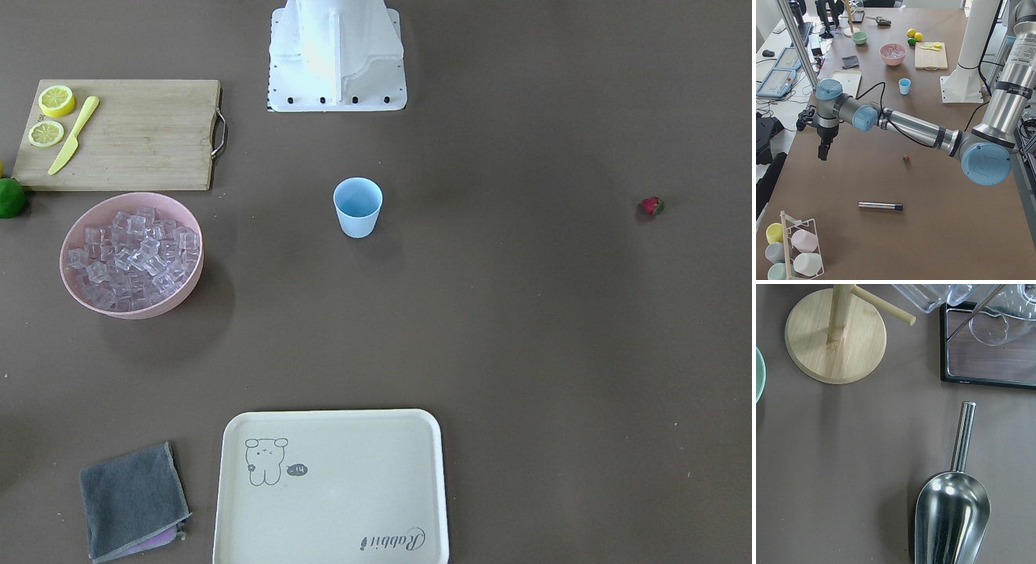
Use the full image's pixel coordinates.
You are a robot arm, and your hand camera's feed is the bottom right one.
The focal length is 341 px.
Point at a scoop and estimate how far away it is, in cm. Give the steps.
Location: (952, 519)
Edges: (919, 492), (987, 494)
Apparent size = √((987 - 919)² + (494 - 492)²) = 68 px
Actual size ≈ 8.5 cm
Distance from the camera = focal length · actual size / apparent size = 341 · 8.5 / 68 = 42.6 cm
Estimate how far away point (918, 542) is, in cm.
43.2
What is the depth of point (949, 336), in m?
0.52
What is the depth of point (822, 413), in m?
0.48
